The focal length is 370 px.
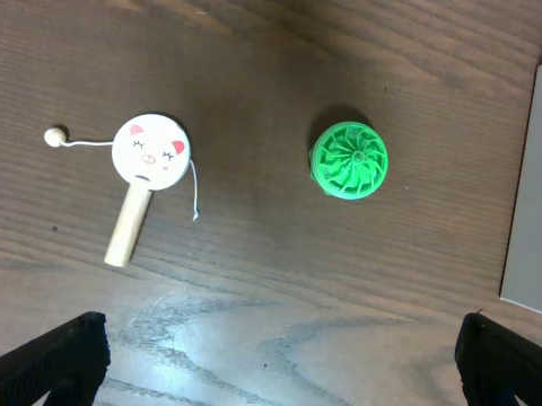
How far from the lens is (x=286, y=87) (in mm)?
262

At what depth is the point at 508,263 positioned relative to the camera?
27.8 centimetres

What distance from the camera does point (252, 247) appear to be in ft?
0.854

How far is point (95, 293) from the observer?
0.249 meters

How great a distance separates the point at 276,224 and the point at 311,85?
0.104 m

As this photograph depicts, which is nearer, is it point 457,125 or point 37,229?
point 37,229

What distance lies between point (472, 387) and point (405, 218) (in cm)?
19.2

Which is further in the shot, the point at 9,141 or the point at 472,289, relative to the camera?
the point at 472,289

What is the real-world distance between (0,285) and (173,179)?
13.4cm

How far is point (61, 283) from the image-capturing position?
24.6cm

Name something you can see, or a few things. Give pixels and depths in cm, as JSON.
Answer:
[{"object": "green ball", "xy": [349, 157], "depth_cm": 23.8}]

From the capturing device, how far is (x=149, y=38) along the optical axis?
0.251 m

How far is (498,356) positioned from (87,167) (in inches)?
9.79

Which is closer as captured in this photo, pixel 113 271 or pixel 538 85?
pixel 113 271

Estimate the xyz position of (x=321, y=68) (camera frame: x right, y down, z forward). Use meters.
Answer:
(0.036, -0.098, 0.265)

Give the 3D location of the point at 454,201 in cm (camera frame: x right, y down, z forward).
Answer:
(14.0, -0.1, 27.7)

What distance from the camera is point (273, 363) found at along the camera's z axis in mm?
263

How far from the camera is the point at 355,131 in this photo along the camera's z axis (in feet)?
0.791
